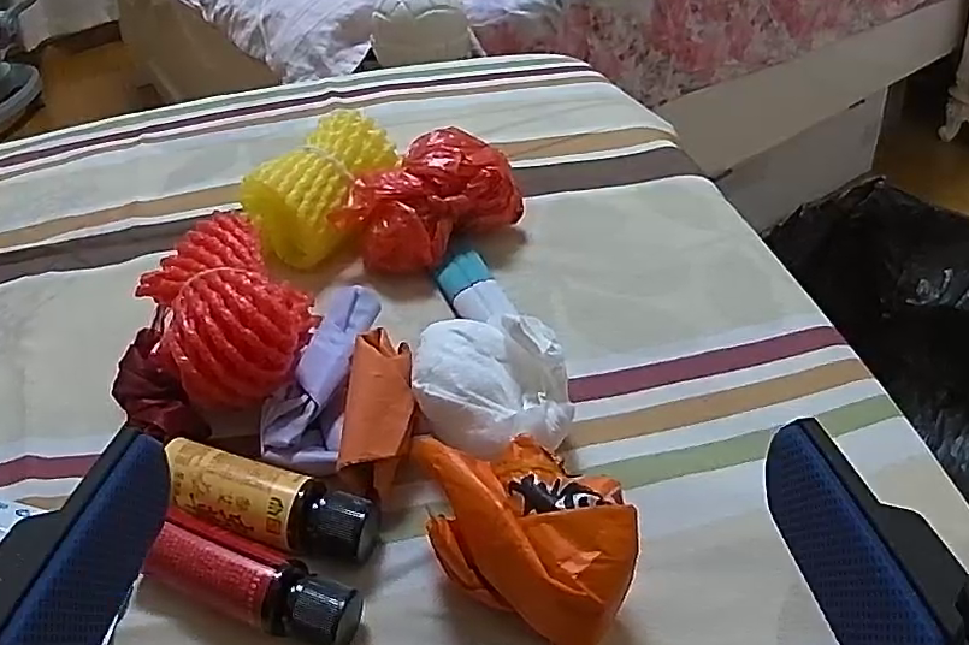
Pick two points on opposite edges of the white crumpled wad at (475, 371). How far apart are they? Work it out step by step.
Real span ≈ 4.6 cm
Edges: (411, 379), (564, 361)
Span in pixels = √((564 − 411)² + (379 − 361)²) = 154 px
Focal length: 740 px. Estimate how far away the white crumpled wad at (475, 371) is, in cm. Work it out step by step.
Distance = focal length × real span ÷ span in pixels = 740 × 4.6 ÷ 154 = 22.1 cm
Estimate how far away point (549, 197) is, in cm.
36.0
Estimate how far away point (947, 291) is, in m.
0.445
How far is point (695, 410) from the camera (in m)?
0.244
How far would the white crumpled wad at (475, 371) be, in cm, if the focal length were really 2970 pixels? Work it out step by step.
Distance = focal length × real span ÷ span in pixels = 2970 × 4.6 ÷ 154 = 88.7 cm
